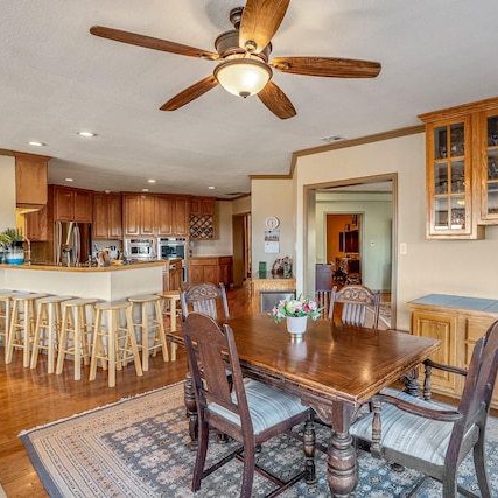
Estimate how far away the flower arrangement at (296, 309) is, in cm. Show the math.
Edges: (271, 311), (321, 308)
Actual size: about 30.2 cm
Apparent size = sqrt((321 - 271)^2 + (311 - 308)^2) = 50 px
Focal length: about 360 px
Distance from the camera = focal length * actual size / apparent size = 360 * 30.2 / 50 = 217.4 cm
